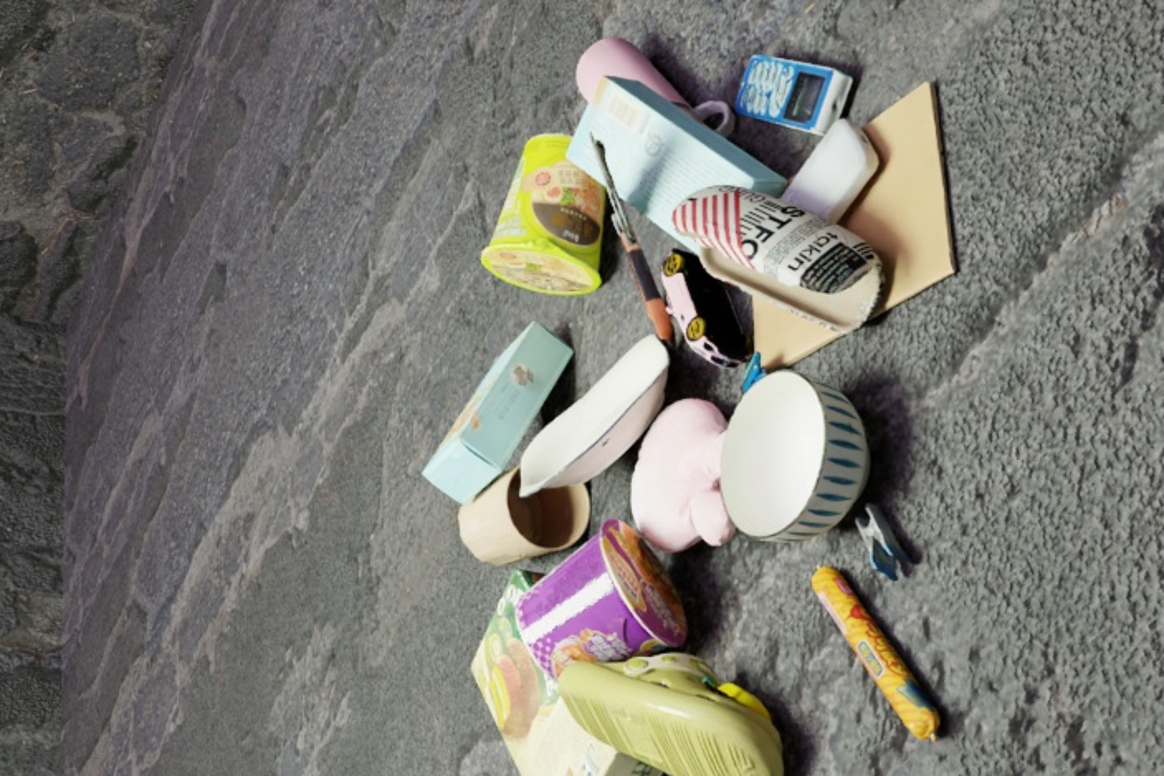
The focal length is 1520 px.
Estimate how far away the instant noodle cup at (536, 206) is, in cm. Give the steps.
Edges: (543, 134), (543, 294)
True size parallel to the image plane ≈ 14.7 cm
Size in the image = 294 - 134 = 160 px
Distance = focal length · true size / size in the image = 1520 · 14.7 / 160 = 139.7 cm
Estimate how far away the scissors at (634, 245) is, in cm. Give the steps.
Edges: (595, 148), (672, 348)
True size parallel to the image plane ≈ 16.8 cm
Size in the image = √((672 - 595)² + (348 - 148)²) = 214 px
Distance = focal length · true size / size in the image = 1520 · 16.8 / 214 = 119.3 cm
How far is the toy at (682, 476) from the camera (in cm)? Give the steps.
Edges: (675, 402), (685, 550)
True size parallel to the image plane ≈ 11.3 cm
Size in the image = √((685 - 675)² + (550 - 402)²) = 148 px
Distance = focal length · true size / size in the image = 1520 · 11.3 / 148 = 116.1 cm
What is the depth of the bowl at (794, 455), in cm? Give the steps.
Edges: (789, 369), (789, 540)
True size parallel to the image plane ≈ 11.6 cm
Size in the image = 540 - 369 = 171 px
Distance = focal length · true size / size in the image = 1520 · 11.6 / 171 = 103.1 cm
